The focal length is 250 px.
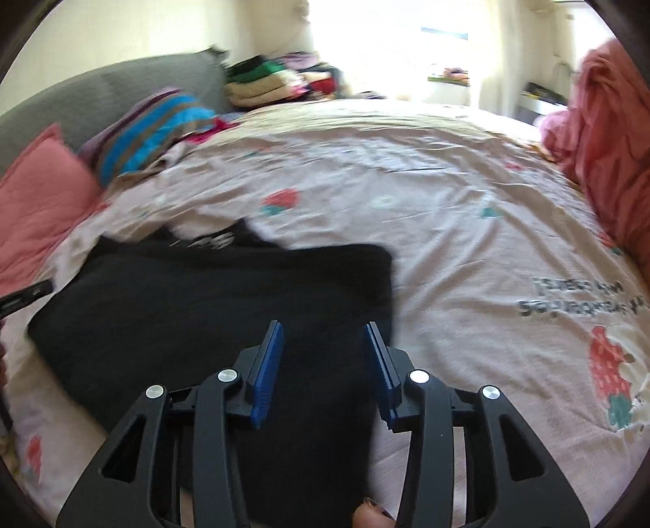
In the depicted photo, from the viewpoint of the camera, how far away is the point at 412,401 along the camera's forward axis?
0.224ft

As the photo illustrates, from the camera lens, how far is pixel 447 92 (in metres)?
1.85

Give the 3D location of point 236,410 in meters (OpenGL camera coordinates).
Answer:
(-0.026, -0.043, -0.063)

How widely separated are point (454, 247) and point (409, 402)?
0.677ft

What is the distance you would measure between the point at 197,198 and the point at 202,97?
1.35 m

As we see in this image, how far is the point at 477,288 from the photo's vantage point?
19.0cm

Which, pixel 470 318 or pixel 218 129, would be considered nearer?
pixel 470 318

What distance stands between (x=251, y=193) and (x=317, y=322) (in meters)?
0.28

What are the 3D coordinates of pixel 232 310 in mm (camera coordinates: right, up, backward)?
(-71, -34, -184)

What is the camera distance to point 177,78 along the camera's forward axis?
0.94m

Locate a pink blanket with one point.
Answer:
(609, 142)

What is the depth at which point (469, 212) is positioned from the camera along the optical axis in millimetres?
274

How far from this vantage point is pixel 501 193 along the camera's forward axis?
304mm

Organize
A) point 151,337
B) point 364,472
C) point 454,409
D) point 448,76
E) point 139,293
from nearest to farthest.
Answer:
point 454,409 → point 364,472 → point 151,337 → point 139,293 → point 448,76

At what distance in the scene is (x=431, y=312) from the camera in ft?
0.60

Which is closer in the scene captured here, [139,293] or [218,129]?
[139,293]

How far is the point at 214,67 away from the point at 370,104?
114.1 centimetres

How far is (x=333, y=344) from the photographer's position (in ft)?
0.51
